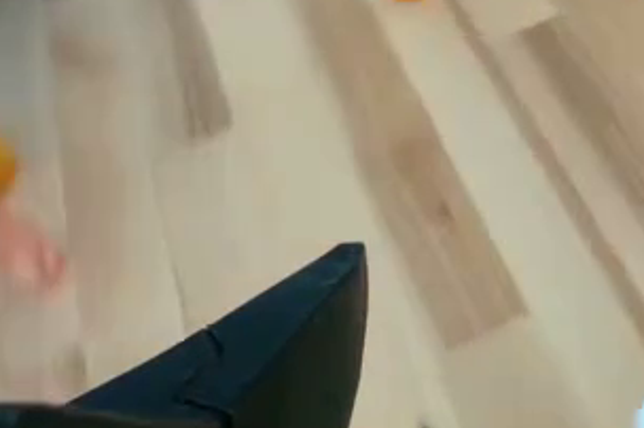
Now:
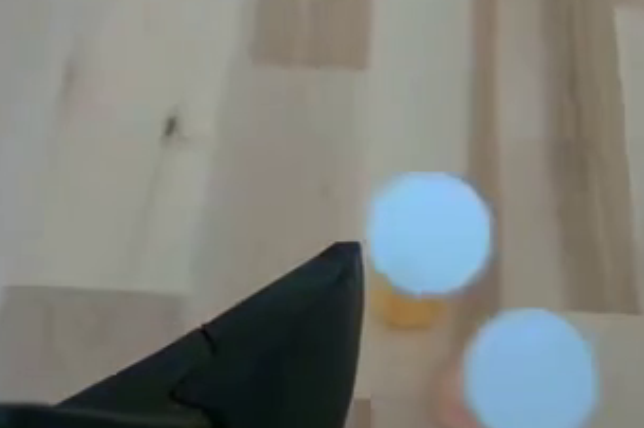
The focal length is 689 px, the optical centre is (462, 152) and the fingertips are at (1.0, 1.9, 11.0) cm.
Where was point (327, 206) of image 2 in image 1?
out of view
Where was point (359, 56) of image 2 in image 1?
[516, 301]
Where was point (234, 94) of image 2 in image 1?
[452, 382]
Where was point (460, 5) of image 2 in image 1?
[562, 220]
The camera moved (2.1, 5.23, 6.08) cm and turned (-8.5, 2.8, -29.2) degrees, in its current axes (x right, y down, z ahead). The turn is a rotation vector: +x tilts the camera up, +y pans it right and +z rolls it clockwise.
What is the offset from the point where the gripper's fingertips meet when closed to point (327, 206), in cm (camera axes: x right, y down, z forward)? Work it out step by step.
Match in image 1: out of view, so can't triangulate
Depth by eye ≈ 20.3 cm
Right of the camera = (x - centre x) · depth / focal length = (327 - 462) · 20.3 / 689 = -4.0 cm
Down from the camera = (y - centre y) · depth / focal length = (206 - 152) · 20.3 / 689 = 1.6 cm
From the fingertips = (right, down, depth) - fingertips = (-4.0, 1.6, 20.3) - (1.0, 1.9, 11.0) = (-5.0, -0.3, 9.3) cm
Would the fingertips close on that exact spot? no
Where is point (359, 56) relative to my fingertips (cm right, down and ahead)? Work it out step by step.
Match in image 1: (516, 301)
Lens distortion: small
With the camera's turn undone = (516, 301) rotated by (8.5, -2.8, 29.2) degrees = (430, 200)
Shift in y = 200 - 56 = 144 px
Pixels from centre = 200 - 152 = 48 px
Depth = (focal length · move down - pixels from centre · move ahead) / shift = (689 · 5.23 - 48 · 6.08) / 144 = (3603.47 - 291.84) / 144 = 3311.63 / 144 = 23.0 cm
Right of the camera = (x - centre x) · depth / focal length = (359 - 462) · 23.0 / 689 = -3.4 cm
Down from the camera = (y - centre y) · depth / focal length = (56 - 152) · 23.0 / 689 = -3.2 cm
From the fingertips = (right, down, depth) - fingertips = (-3.4, -3.2, 23.0) - (1.0, 1.9, 11.0) = (-4.4, -5.1, 12.0) cm
Would the fingertips close on that exact spot? no
